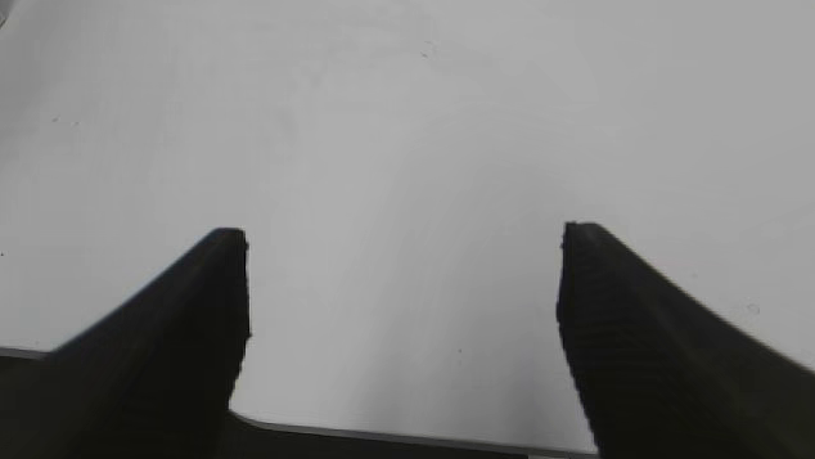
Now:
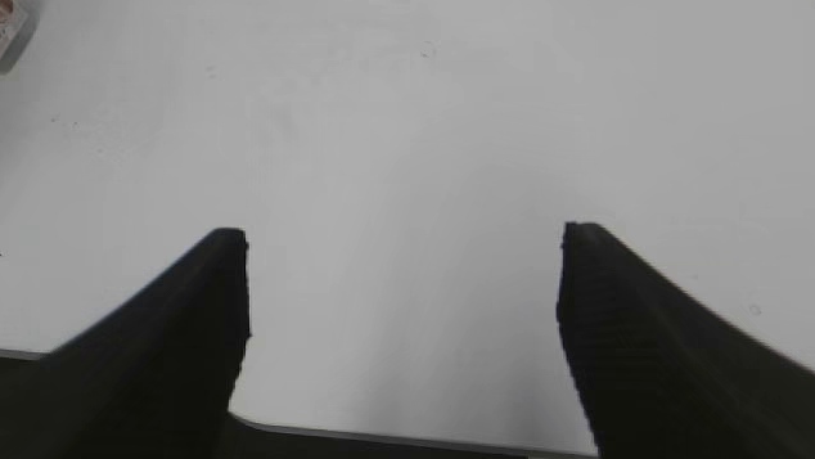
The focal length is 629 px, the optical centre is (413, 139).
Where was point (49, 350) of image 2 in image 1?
[50, 349]
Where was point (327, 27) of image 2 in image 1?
[327, 27]
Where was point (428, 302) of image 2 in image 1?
[429, 302]
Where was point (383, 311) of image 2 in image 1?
[384, 311]
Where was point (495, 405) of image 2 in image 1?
[496, 404]
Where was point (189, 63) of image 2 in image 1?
[190, 62]
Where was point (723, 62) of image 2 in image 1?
[722, 63]
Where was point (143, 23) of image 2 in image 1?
[143, 22]
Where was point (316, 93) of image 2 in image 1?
[317, 92]
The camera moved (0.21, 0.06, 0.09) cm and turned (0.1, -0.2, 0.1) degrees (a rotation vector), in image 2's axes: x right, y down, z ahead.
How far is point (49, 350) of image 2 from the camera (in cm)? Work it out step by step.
In image 1: (50, 349)
Lens distortion: small
With the camera's turn undone = (50, 349) rotated by (-0.1, 0.2, -0.1) degrees = (53, 350)
Disparity in x = 53 - 49 = 4 px, too small to triangulate
Estimated depth ≈ 34.4 cm
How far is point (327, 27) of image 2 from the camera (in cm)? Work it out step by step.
In image 1: (327, 27)
Lens distortion: small
With the camera's turn undone = (327, 27) rotated by (-0.1, 0.2, -0.1) degrees = (329, 28)
Disparity in x = 329 - 327 = 2 px, too small to triangulate
Estimated depth ≈ 49.8 cm
